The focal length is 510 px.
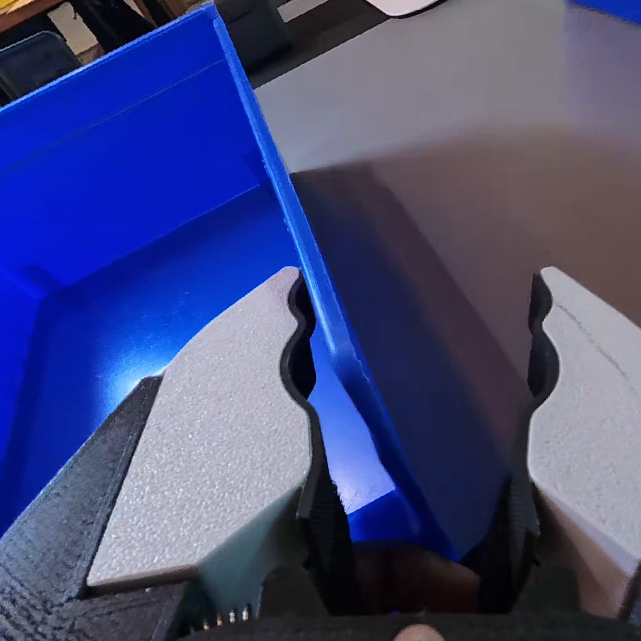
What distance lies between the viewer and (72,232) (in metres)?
0.36

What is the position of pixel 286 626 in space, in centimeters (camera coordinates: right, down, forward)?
(-0.3, 3.1, 5.4)

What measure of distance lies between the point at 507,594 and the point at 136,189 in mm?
315

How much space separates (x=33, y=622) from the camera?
65 mm

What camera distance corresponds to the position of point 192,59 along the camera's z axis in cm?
30.7

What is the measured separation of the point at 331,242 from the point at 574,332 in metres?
0.20

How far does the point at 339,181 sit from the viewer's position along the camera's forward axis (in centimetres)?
32.1

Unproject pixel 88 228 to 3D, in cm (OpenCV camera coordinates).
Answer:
(-14.0, -6.0, 36.0)

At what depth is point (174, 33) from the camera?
0.976 feet

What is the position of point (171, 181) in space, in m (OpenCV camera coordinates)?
(-0.089, -0.091, 0.350)

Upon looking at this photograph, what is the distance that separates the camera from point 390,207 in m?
0.28

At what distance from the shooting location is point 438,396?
0.19 meters

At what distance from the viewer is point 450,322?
0.21m

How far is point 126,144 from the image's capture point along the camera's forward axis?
1.090 feet
